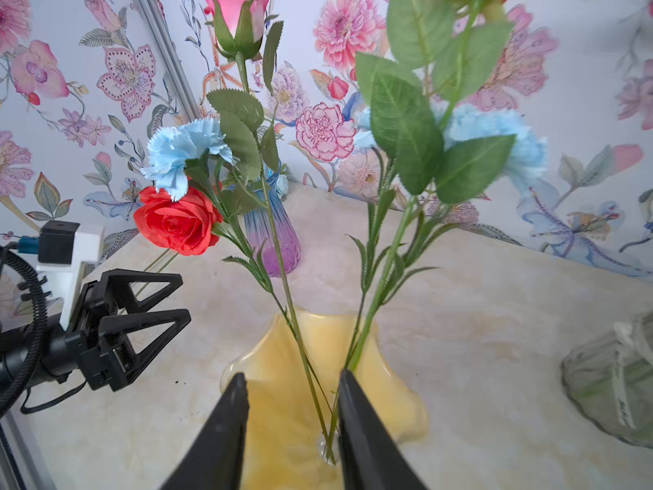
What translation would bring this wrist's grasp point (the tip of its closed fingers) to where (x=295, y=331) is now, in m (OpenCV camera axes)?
(-0.018, 0.026, 0.156)

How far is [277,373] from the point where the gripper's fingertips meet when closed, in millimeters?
169

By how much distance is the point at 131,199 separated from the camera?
0.715 meters

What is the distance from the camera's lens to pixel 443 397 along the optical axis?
0.411 m

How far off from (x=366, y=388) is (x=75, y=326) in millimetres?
269

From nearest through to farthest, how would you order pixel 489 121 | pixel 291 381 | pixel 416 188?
pixel 489 121, pixel 416 188, pixel 291 381

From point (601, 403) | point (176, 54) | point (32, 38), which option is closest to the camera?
point (601, 403)

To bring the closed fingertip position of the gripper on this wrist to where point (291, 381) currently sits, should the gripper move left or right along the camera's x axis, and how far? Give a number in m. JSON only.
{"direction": "left", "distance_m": 0.024}

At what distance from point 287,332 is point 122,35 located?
0.783m

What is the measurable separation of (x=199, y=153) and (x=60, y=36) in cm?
64.7

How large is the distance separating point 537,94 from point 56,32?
0.874 meters

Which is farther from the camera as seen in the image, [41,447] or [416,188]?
[41,447]

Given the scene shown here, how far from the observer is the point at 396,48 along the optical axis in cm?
19.8

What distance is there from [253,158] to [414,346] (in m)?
0.378

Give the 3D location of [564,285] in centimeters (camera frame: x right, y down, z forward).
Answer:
(38.3, 6.0, 50.6)

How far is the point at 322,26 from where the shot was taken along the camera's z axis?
0.472 m

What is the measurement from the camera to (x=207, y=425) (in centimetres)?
7.1

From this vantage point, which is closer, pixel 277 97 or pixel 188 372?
pixel 188 372

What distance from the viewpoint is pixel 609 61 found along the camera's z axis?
363 millimetres

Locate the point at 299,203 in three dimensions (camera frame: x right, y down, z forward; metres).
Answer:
(-0.074, -0.103, 0.703)

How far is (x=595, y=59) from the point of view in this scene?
36.7 cm

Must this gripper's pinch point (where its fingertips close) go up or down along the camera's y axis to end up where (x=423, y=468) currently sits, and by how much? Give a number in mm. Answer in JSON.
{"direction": "down", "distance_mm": 208}

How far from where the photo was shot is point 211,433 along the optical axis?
0.225ft

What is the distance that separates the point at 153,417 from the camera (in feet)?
1.349

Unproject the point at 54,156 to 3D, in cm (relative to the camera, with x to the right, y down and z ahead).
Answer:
(-61.7, -18.7, 53.6)

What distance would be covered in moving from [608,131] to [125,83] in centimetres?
93.5

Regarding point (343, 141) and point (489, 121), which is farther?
point (343, 141)
